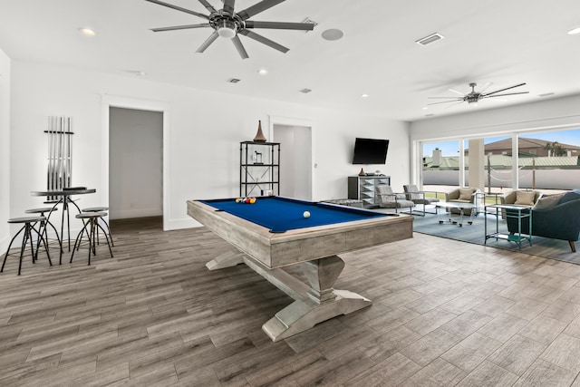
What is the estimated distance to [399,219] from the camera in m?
2.13

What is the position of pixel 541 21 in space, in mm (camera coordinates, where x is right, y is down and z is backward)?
(2902, -1987, -3182)

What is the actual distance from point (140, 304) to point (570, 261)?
509 centimetres

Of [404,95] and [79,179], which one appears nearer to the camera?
[79,179]

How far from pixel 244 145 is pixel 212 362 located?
518 centimetres

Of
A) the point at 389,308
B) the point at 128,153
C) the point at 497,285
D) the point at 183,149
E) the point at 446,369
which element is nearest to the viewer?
the point at 446,369

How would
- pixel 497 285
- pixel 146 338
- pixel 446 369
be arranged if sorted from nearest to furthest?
pixel 446 369 < pixel 146 338 < pixel 497 285

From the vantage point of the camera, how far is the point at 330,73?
194 inches

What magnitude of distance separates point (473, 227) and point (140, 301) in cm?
607

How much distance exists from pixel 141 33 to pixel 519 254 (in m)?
5.88

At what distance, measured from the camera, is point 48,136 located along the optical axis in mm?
4559

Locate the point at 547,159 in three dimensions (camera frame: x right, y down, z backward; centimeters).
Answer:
(661, -86, -707)

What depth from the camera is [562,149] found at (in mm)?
6832

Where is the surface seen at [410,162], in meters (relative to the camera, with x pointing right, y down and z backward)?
(4.31, -1.10, -9.83)

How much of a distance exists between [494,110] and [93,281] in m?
9.52

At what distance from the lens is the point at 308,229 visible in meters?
1.79

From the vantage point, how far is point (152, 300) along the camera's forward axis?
2531 millimetres

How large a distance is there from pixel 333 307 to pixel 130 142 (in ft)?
22.1

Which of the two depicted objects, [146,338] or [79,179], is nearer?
[146,338]

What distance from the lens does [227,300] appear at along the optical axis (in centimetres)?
253

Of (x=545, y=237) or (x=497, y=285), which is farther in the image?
(x=545, y=237)

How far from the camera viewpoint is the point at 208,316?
2.24m

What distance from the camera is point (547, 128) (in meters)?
6.78
